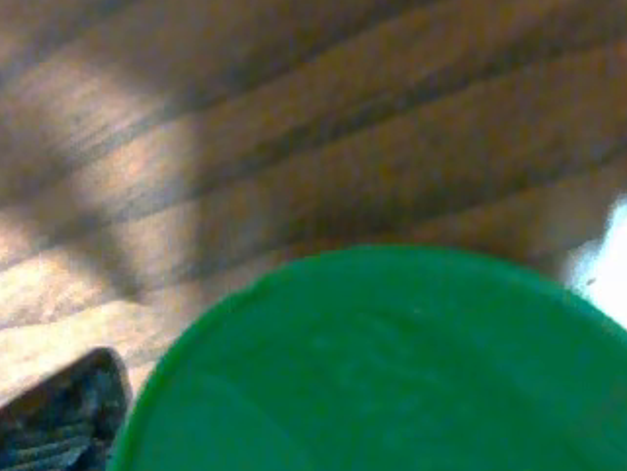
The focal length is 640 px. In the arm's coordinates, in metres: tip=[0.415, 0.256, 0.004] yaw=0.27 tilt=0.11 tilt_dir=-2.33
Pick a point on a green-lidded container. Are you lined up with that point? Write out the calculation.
Green-lidded container: pixel (403, 382)
Where the gripper would land: (415, 330)
Error right in the picture ≈ 0.001 m
Error up in the picture ≈ 0.020 m, after correcting for the viewing angle (in raw pixels, the point is below the landing spot)
Picture right, in the arm's axes = (cos(yaw), sin(yaw)) = (cos(0.27), sin(0.27)) = (0.964, 0.267)
Picture up, in the arm's axes = (-sin(yaw), cos(yaw)) = (-0.267, 0.964)
Move = error right × picture right + error up × picture up = 0.001 × (0.964, 0.267) + 0.020 × (-0.267, 0.964) = (-0.004, 0.020) m
Target = tip + move = (0.415, 0.256) + (-0.004, 0.020) = (0.411, 0.276) m
Length of the move = √((-0.004)² + 0.020²) = 0.02040 m
Lined up (within 0.02 m)? 0.02040 ≥ 0.02, so no
